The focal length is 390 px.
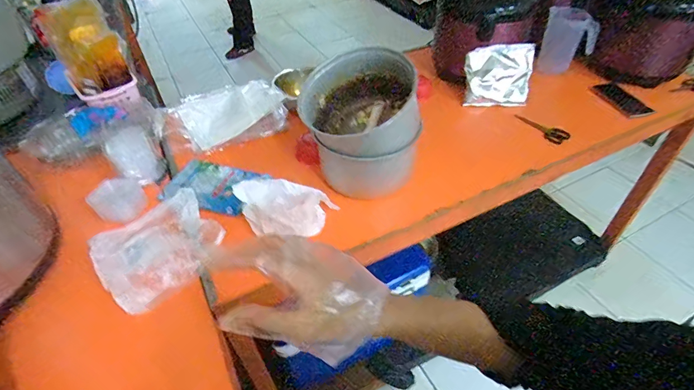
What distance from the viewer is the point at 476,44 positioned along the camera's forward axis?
1.031m

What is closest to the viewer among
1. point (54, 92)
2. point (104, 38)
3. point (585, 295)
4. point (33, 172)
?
point (585, 295)

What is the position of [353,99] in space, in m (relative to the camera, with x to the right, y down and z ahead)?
(0.016, -0.207, 0.848)

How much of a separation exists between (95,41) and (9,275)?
670mm

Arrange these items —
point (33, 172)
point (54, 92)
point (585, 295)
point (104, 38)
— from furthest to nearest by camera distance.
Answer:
point (54, 92) > point (104, 38) > point (33, 172) > point (585, 295)

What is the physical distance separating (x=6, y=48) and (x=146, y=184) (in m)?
0.587

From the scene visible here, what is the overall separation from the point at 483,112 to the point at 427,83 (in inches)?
7.74

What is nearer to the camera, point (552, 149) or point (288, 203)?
point (288, 203)

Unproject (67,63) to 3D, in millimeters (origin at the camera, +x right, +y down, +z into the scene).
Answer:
(-743, -349, 1083)

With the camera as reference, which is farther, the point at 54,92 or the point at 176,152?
the point at 54,92

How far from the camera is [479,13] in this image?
3.161 ft

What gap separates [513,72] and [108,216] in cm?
102.2

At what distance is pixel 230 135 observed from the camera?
992 mm

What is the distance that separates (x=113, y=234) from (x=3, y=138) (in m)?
0.450

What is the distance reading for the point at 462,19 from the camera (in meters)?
1.028

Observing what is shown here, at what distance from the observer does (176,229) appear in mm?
784

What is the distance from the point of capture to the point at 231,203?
824 mm

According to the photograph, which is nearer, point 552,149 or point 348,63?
point 348,63

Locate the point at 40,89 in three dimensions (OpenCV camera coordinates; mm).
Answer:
(-870, -298, 1155)

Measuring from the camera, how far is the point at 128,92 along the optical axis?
1084 millimetres

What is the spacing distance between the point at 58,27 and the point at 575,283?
139.0 centimetres

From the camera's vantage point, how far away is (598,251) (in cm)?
72.0

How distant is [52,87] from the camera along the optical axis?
3.879 feet
